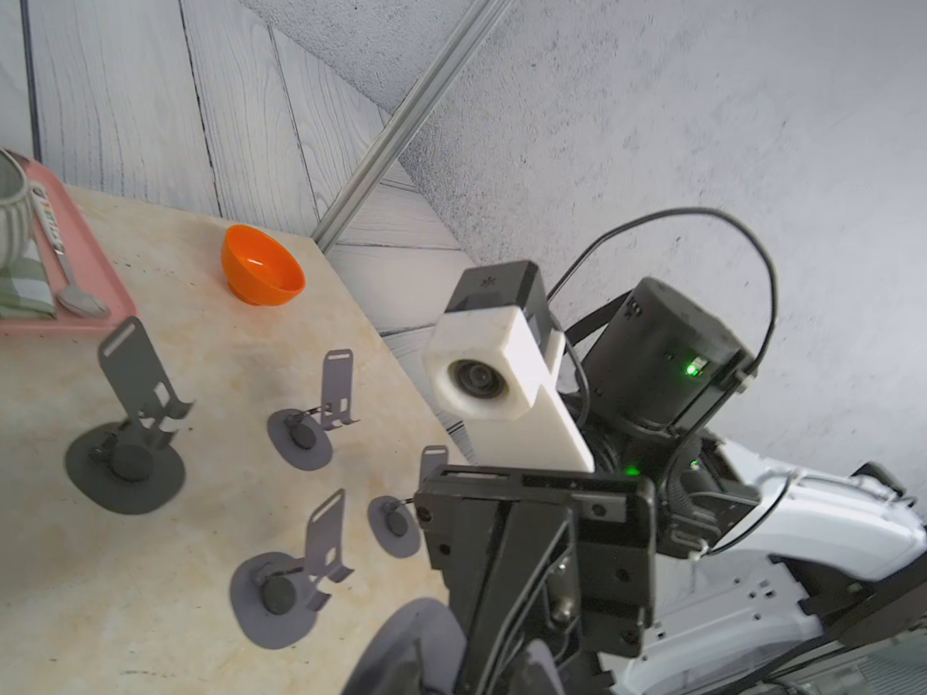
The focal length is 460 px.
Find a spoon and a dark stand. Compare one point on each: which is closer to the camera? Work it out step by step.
Spoon: at (81, 304), depth ~ 42.9 cm
Dark stand: at (122, 461), depth ~ 38.6 cm
Compare the depths: 38.6 < 42.9
Answer: dark stand
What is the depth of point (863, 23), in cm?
53.7
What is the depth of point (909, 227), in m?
0.554
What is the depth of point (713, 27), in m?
0.597
